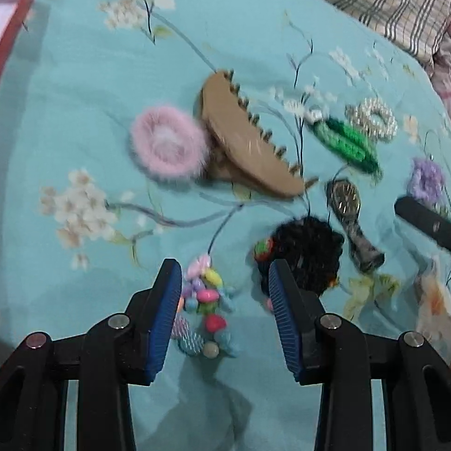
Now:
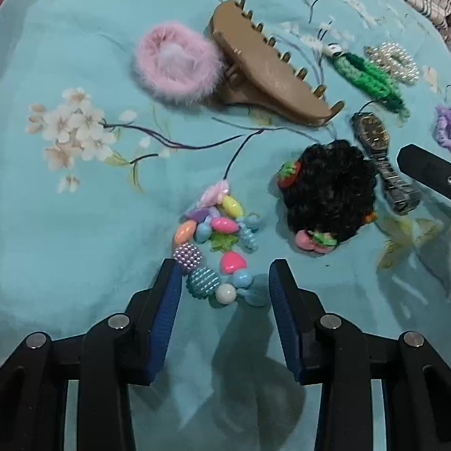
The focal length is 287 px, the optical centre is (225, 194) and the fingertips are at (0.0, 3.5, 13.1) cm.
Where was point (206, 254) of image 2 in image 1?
[193, 321]
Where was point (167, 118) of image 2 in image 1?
[160, 196]
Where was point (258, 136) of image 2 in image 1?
[238, 212]
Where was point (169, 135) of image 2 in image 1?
[162, 213]
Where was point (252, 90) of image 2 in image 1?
[235, 170]
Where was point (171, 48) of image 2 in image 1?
[164, 132]
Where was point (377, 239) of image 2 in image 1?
[341, 297]
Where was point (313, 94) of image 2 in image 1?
[290, 172]
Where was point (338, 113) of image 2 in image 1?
[312, 185]
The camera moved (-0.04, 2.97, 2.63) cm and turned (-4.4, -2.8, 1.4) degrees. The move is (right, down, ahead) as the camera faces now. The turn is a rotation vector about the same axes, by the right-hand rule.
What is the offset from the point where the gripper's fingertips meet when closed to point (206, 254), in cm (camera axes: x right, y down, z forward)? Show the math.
Match in image 1: (193, 321)
Lens distortion: too large to triangulate
Depth ≈ 13.0 cm
Right of the camera = (x − centre x) × depth ÷ focal length = (206 − 225) × 13.0 ÷ 287 = -0.9 cm
Down from the camera = (y − centre y) × depth ÷ focal length = (254 − 194) × 13.0 ÷ 287 = 2.7 cm
Offset = (right, down, depth) − fingertips = (-0.9, 2.7, 13.0) − (0.0, 3.5, 13.1) = (-0.9, -0.8, -0.1) cm
Would the fingertips close on that exact spot? yes
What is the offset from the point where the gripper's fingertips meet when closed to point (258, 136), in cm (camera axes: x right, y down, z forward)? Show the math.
Match in image 1: (238, 212)
Lens distortion: small
Without the rotation = (238, 212) rotated by (4.4, 2.8, -1.4) degrees = (252, 189)
Disparity in y = 189 − 136 = 53 px
Pixels from centre = 189 − 194 = -5 px
Depth = (focal length × move down − pixels from centre × move ahead) ÷ disparity = (287 × 2.97 − (-5) × 2.63) ÷ 53 = (852.39 − (-13.15)) ÷ 53 = 865.54 ÷ 53 = 16.3 cm
Right of the camera = (x − centre x) × depth ÷ focal length = (258 − 225) × 16.3 ÷ 287 = 1.9 cm
Down from the camera = (y − centre y) × depth ÷ focal length = (136 − 194) × 16.3 ÷ 287 = -3.3 cm
Offset = (right, down, depth) − fingertips = (1.9, -3.3, 16.3) − (0.0, 3.5, 13.1) = (1.9, -6.8, 3.2) cm
Would the fingertips close on that exact spot? no
